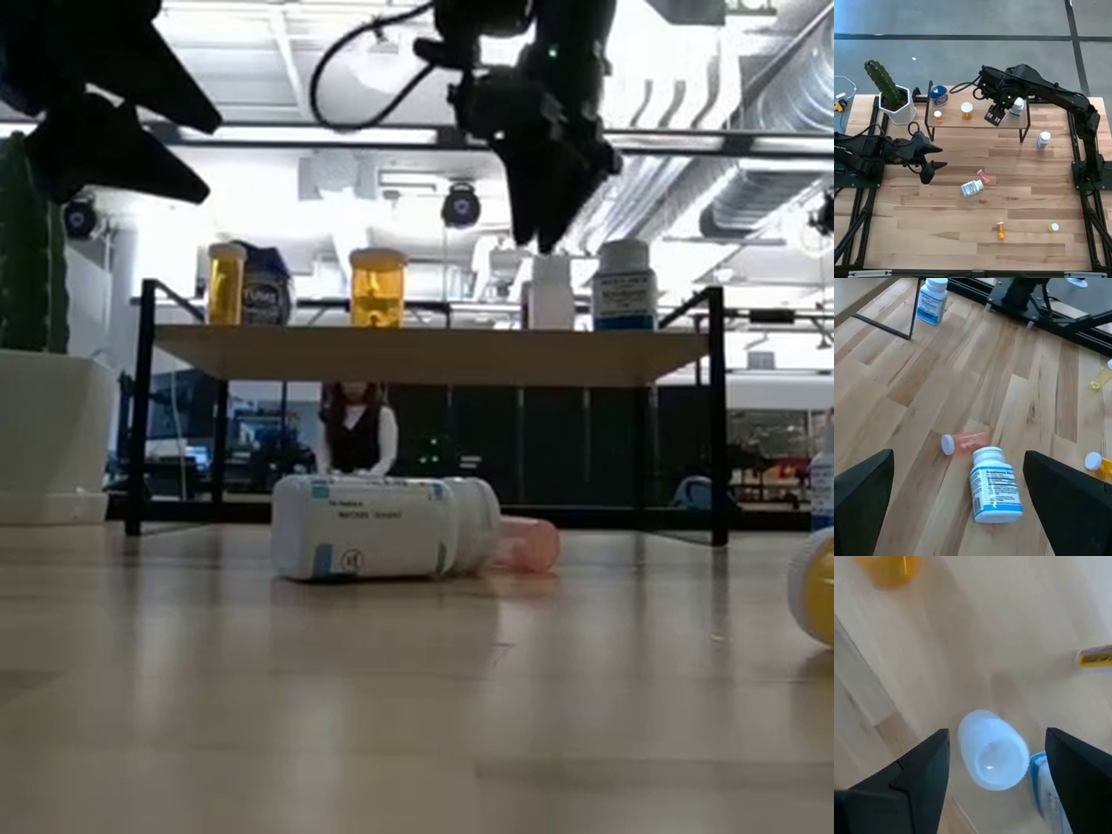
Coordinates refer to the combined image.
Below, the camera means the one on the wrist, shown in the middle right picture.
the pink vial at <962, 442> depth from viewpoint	340 mm
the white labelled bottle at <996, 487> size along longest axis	88 mm
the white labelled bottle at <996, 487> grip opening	54 mm
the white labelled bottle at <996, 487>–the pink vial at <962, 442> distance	81 mm
